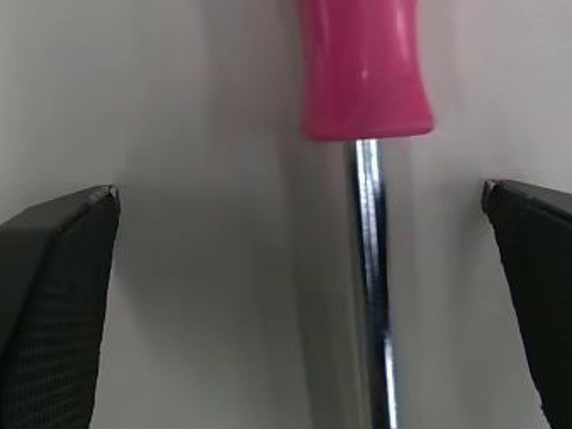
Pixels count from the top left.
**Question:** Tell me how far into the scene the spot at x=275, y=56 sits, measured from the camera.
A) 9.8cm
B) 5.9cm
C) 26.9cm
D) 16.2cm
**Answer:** A

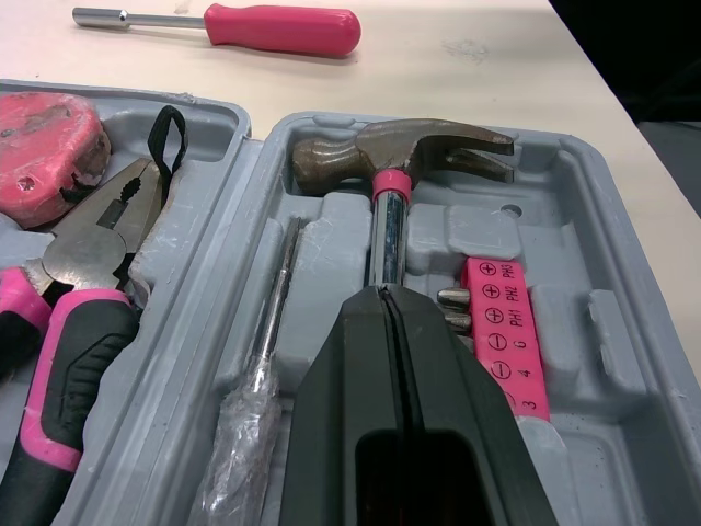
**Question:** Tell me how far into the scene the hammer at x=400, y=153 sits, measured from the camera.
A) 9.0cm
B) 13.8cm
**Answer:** B

